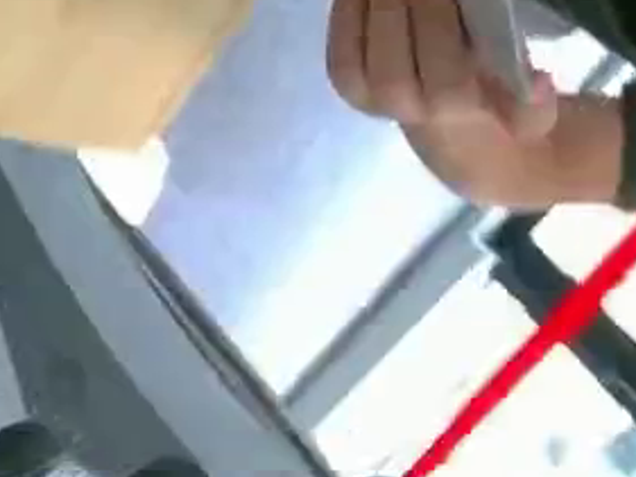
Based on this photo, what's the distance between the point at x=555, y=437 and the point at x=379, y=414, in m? ~0.584 meters
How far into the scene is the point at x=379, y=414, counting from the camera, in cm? ~351.9 centimeters
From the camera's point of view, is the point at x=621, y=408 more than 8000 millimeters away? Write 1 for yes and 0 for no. 0
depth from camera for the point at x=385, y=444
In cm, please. ~349.7 centimeters
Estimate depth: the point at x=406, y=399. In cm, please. ~349.2 centimeters
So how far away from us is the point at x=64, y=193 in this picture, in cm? ~157.2 centimeters
